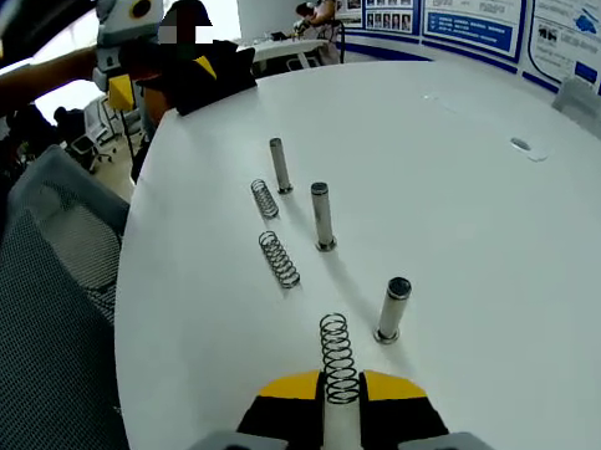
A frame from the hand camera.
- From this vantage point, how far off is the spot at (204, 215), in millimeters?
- 269 mm
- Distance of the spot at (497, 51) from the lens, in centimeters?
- 137.0 cm
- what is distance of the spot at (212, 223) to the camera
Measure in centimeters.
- 25.8 cm
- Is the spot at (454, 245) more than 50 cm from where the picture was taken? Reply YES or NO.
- NO
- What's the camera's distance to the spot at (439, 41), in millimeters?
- 1907 mm
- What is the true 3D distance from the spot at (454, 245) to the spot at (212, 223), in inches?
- 9.0 in
